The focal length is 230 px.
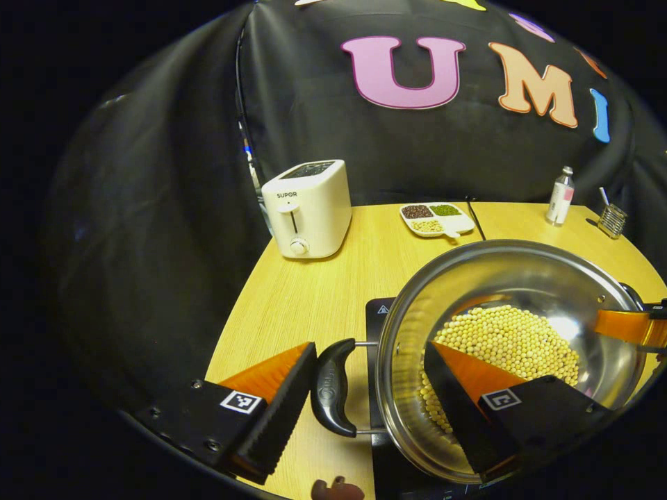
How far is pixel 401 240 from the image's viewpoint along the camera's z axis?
41.2 cm

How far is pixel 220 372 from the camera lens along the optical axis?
223mm

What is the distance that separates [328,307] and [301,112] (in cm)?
55.5

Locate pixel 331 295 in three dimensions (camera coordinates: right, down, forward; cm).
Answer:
(-0.5, 7.7, 32.4)

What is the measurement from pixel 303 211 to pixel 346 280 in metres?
0.14

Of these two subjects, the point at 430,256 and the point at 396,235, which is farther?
the point at 396,235

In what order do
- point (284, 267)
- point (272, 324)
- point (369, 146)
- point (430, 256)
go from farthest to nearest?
point (369, 146)
point (284, 267)
point (430, 256)
point (272, 324)

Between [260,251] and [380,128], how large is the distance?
1.641 ft

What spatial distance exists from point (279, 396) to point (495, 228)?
504 millimetres

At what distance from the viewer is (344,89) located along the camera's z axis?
430 mm

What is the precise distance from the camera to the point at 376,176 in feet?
1.92

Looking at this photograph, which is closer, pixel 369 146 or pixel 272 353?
pixel 272 353

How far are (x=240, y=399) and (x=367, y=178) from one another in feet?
2.04

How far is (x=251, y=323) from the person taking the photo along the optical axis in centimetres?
29.6

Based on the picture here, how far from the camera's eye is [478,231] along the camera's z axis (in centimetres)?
39.5

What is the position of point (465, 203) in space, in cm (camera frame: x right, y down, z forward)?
(35.4, -14.7, 51.3)

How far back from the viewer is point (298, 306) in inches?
12.44

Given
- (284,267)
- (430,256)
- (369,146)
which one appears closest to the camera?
(430,256)

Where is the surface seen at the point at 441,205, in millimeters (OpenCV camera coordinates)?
(267, -130, 498)

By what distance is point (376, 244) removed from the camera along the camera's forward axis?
16.38 inches

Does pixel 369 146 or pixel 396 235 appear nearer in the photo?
pixel 396 235

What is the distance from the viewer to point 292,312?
30.8cm

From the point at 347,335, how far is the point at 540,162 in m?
0.73
